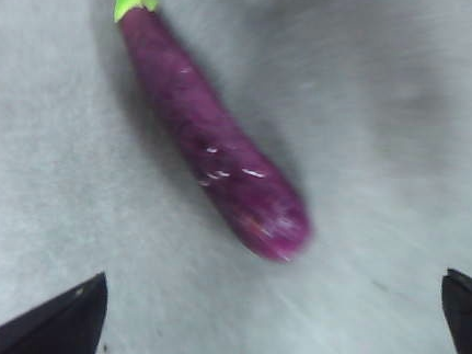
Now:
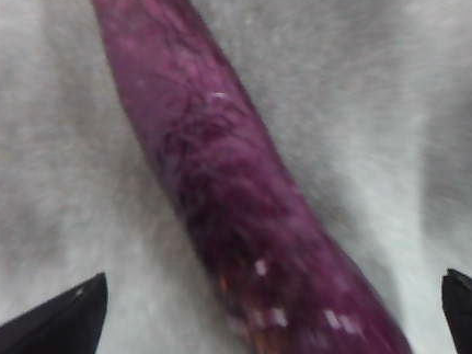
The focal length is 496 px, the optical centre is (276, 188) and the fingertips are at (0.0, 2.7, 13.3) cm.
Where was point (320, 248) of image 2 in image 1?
[242, 139]
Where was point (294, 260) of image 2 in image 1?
[228, 145]
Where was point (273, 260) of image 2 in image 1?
[217, 146]
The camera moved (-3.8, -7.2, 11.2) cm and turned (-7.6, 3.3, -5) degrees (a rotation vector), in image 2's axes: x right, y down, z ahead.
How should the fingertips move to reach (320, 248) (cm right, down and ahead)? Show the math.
Match in image 1: (242, 139)
Lens distortion: small
Corrected for the turn = (242, 139) rotated by (7.6, -3.3, 5) degrees = (220, 67)
Disparity in y = 67 - 248 = -181 px
Pixels from centre = 67 - 188 = -121 px
Depth = (focal length · move down - pixels from centre · move ahead) / disparity = (496 · (-7.2) - (-121) · 11.2) / (-181) = (-3571.2 - (-1355.2)) / (-181) = -2216 / (-181) = 12.2 cm
Right of the camera = (x - centre x) · depth / focal length = (320 - 276) · 12.2 / 496 = 1.1 cm
Down from the camera = (y - centre y) · depth / focal length = (248 - 188) · 12.2 / 496 = 1.5 cm
From the fingertips = (right, down, depth) - fingertips = (1.1, 1.5, 12.2) - (0.0, 2.7, 13.3) = (1.1, -1.2, -1.1) cm
Is that point where the fingertips would close? maybe
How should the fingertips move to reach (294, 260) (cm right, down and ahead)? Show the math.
Match in image 1: (228, 145)
Lens distortion: small
Corrected for the turn = (228, 145) rotated by (7.6, -3.3, 5) degrees = (205, 72)
Disparity in y = 72 - 260 = -188 px
Pixels from centre = 72 - 188 = -116 px
Depth = (focal length · move down - pixels from centre · move ahead) / disparity = (496 · (-7.2) - (-116) · 11.2) / (-188) = (-3571.2 - (-1299.2)) / (-188) = -2272 / (-188) = 12.1 cm
Right of the camera = (x - centre x) · depth / focal length = (294 - 276) · 12.1 / 496 = 0.4 cm
Down from the camera = (y - centre y) · depth / focal length = (260 - 188) · 12.1 / 496 = 1.8 cm
From the fingertips = (right, down, depth) - fingertips = (0.4, 1.8, 12.1) - (0.0, 2.7, 13.3) = (0.4, -0.9, -1.2) cm
Is that point where the fingertips would close? maybe
